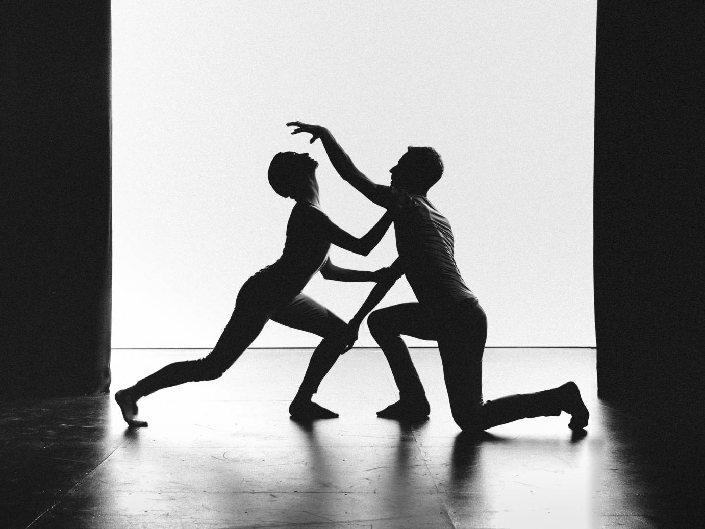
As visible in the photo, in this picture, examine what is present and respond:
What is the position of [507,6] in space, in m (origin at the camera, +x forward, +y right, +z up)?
(7.34, 1.55, 2.58)

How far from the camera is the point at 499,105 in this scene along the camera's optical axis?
286 inches

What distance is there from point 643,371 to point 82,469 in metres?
3.42

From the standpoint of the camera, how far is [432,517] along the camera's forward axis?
229 cm

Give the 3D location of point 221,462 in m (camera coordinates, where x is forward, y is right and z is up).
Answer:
(3.05, -0.55, -0.82)

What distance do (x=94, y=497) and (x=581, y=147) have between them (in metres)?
5.99

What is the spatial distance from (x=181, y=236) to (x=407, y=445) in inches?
176

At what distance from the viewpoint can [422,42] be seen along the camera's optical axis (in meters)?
7.32

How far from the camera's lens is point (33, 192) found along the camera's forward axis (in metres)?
4.77

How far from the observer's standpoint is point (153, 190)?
23.6ft

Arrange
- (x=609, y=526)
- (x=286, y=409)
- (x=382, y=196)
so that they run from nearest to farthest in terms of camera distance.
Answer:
1. (x=609, y=526)
2. (x=382, y=196)
3. (x=286, y=409)

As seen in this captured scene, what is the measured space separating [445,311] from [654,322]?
177 centimetres

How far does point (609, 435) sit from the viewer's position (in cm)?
358

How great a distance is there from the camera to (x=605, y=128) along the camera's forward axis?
4.90m

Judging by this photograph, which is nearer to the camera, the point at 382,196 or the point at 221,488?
the point at 221,488

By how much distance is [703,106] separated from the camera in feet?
13.7

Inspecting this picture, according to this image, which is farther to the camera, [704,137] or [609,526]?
[704,137]

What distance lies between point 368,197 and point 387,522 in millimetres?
1803

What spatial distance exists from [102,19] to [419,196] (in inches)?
101

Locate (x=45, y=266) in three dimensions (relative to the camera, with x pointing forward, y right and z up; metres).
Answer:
(4.80, -2.01, -0.01)

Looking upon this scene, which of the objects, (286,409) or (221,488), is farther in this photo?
(286,409)

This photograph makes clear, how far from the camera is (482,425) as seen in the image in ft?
11.6

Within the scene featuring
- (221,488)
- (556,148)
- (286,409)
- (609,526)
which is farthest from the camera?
(556,148)
